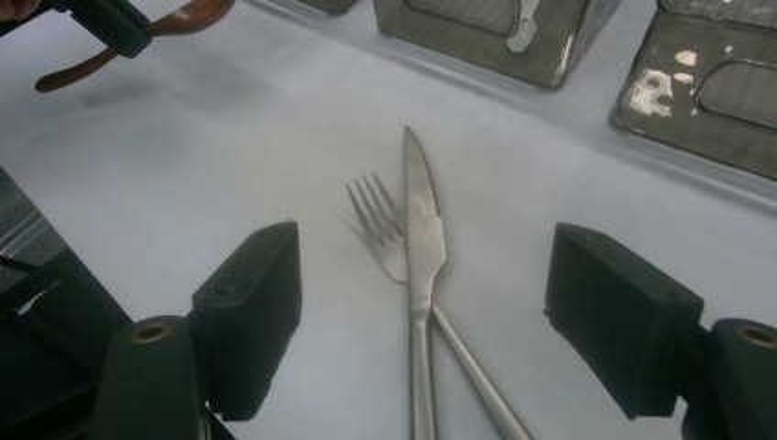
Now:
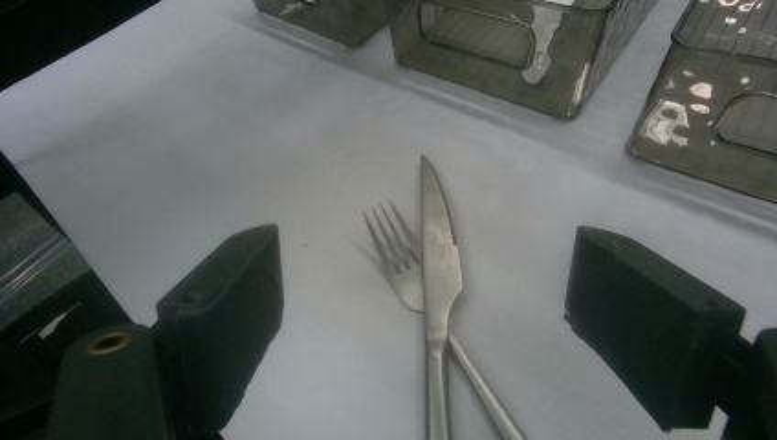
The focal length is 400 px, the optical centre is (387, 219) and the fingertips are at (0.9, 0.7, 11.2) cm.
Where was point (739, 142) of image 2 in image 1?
[720, 110]
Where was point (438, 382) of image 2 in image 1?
[422, 351]
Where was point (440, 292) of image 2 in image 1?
[424, 263]
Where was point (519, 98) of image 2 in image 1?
[504, 67]
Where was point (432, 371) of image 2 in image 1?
[416, 341]
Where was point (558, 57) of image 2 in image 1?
[543, 24]
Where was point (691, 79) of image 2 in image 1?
[676, 47]
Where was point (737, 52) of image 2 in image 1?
[722, 17]
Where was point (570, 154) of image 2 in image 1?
[555, 125]
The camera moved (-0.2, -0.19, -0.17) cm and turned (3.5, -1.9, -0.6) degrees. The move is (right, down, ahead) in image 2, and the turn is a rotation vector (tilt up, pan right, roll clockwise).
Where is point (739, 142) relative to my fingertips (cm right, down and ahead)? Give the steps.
In image 1: (720, 110)
Lens distortion: small
Corrected for the turn = (720, 110) rotated by (-3.5, 1.9, 0.6) degrees = (739, 137)
Parallax in y = 137 − 142 = -5 px, too small to triangulate
Depth by eye ≈ 19.6 cm
Right of the camera ≈ 17.4 cm
Down from the camera ≈ -3.9 cm
From the fingertips = (right, down, depth) − fingertips = (17.4, -3.9, 19.6) − (0.9, 0.7, 11.2) = (16.5, -4.6, 8.4) cm
Would the fingertips close on that exact spot? no
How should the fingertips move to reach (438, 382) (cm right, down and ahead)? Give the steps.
In image 1: (422, 351)
Lens distortion: small
Corrected for the turn = (422, 351) rotated by (-3.5, 1.9, 0.6) degrees = (435, 380)
Parallax in x = 435 − 438 = -3 px, too small to triangulate
Depth by eye ≈ 18.2 cm
Right of the camera = (x − centre x) × depth / focal length = (438 − 387) × 18.2 / 400 = 2.3 cm
Down from the camera = (y − centre y) × depth / focal length = (382 − 219) × 18.2 / 400 = 7.4 cm
From the fingertips = (right, down, depth) − fingertips = (2.3, 7.4, 18.2) − (0.9, 0.7, 11.2) = (1.4, 6.7, 7.0) cm
Would the fingertips close on that exact spot? no
